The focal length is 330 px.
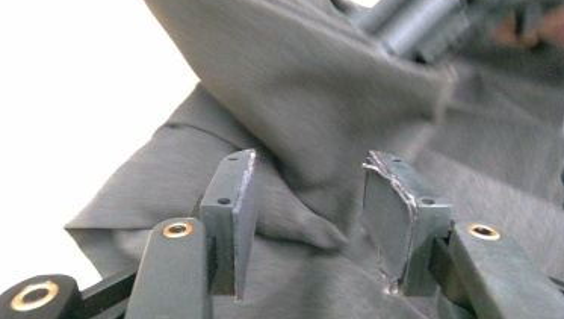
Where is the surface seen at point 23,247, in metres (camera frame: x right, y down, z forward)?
(-0.123, 0.042, 0.155)

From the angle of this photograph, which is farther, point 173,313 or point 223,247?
point 223,247

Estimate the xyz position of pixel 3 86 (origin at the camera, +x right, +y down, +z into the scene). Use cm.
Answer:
(-17.8, -4.7, 21.0)

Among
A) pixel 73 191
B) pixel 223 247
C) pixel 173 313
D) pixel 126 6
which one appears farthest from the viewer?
pixel 126 6

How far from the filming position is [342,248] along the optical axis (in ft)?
0.494

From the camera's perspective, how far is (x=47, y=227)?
6.39 inches

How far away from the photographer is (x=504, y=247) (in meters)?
0.062

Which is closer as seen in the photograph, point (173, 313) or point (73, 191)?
point (173, 313)

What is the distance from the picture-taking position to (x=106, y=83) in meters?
0.226

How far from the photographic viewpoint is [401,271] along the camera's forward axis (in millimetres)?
77

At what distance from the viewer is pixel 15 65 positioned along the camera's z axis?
0.731 feet

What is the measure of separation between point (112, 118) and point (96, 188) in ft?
0.168

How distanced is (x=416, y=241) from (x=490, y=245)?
1.5 centimetres

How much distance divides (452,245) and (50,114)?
23.2 cm

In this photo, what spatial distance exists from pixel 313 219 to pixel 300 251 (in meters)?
0.016

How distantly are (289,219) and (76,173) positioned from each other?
0.124 meters

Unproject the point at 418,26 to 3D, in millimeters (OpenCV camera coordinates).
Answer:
(57, -56, 136)

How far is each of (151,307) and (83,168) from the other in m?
0.166

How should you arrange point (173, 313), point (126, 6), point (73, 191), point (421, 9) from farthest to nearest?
1. point (126, 6)
2. point (73, 191)
3. point (421, 9)
4. point (173, 313)

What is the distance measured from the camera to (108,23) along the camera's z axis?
0.263 metres

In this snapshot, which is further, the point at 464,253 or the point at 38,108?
the point at 38,108

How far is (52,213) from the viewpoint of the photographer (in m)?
0.167

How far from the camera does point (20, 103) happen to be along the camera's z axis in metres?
0.206
